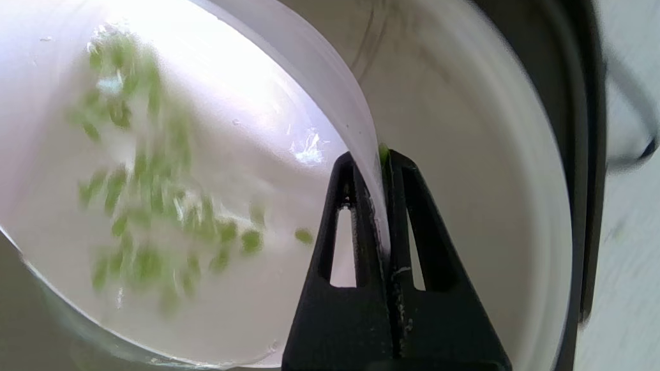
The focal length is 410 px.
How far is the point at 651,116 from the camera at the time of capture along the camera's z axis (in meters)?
0.335

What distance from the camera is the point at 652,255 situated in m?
0.323

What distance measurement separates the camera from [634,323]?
0.317m

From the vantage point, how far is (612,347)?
0.315 m

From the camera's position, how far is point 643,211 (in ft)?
1.063
